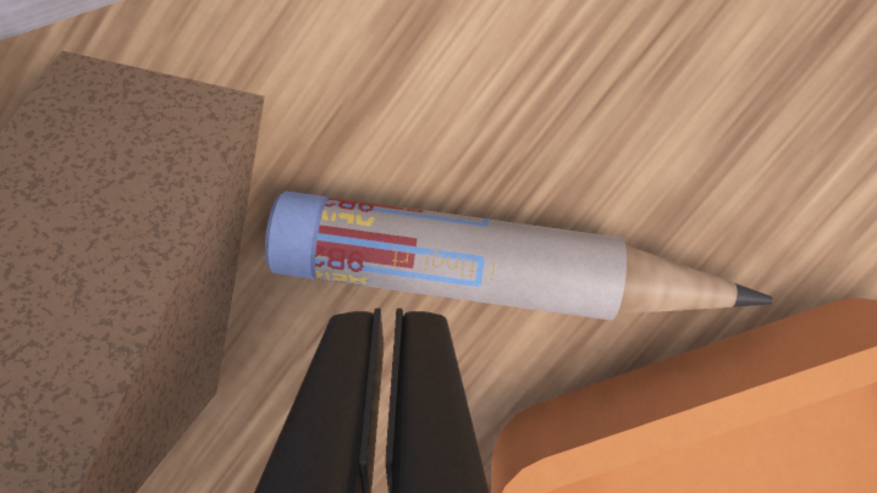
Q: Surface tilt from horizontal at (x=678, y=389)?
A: around 90 degrees
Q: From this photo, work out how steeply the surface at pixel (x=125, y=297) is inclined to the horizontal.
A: around 48 degrees
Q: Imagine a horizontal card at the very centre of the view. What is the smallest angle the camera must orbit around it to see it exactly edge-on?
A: around 75 degrees
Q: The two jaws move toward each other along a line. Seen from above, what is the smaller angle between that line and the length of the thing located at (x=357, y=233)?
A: around 7 degrees
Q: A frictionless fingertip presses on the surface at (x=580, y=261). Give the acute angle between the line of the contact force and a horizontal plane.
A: around 59 degrees
